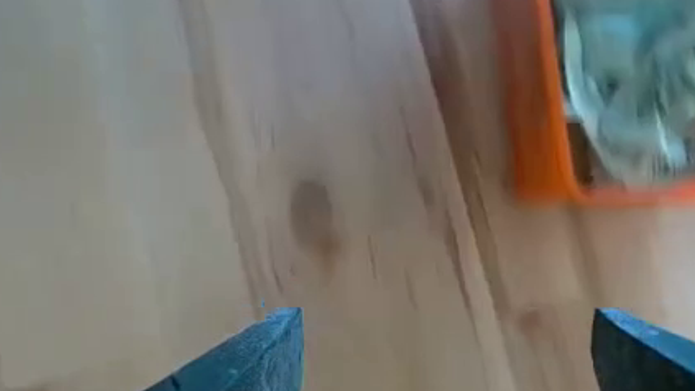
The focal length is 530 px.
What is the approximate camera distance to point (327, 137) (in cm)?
22.5

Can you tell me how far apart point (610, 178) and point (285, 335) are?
16.0cm

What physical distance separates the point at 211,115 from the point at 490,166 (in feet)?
0.391

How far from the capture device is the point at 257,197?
21.3 cm

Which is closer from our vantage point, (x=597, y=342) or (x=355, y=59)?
(x=597, y=342)

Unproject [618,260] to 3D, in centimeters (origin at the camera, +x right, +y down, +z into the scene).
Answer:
(12.6, 3.0, 23.5)

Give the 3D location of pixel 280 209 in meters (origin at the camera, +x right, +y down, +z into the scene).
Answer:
(-0.026, 0.006, 0.214)

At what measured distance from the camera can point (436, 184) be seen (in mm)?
229

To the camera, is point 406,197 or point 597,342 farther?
point 406,197

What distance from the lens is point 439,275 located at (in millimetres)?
218

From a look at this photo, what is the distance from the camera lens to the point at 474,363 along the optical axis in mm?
211

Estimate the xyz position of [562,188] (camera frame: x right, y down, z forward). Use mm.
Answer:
(75, -3, 180)

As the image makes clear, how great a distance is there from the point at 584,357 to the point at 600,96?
111 mm

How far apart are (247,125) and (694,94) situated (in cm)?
18.2

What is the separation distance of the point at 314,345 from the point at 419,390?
4.5cm

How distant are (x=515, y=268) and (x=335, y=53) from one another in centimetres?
12.1

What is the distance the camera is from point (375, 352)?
20.5 centimetres

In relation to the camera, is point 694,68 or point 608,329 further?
point 694,68

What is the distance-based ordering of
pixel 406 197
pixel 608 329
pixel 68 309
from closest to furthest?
pixel 608 329 < pixel 68 309 < pixel 406 197

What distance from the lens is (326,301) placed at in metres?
0.207

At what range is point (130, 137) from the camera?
0.210 metres

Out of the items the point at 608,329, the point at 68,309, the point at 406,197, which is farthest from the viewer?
the point at 406,197

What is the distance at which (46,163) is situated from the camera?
7.97 inches
